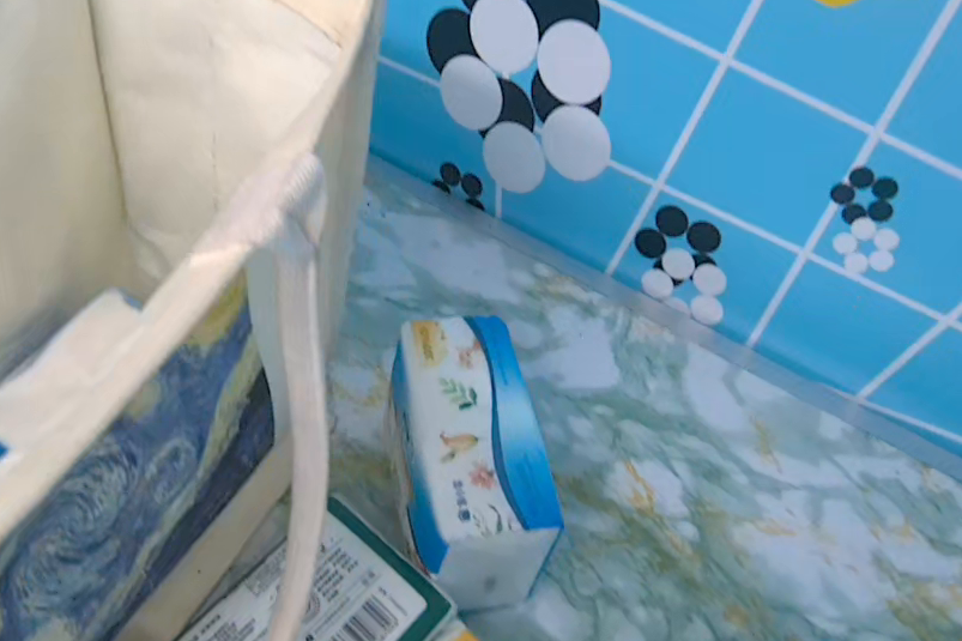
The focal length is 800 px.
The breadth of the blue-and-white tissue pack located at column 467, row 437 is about 3 inches.
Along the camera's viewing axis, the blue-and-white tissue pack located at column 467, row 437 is 17 inches out.
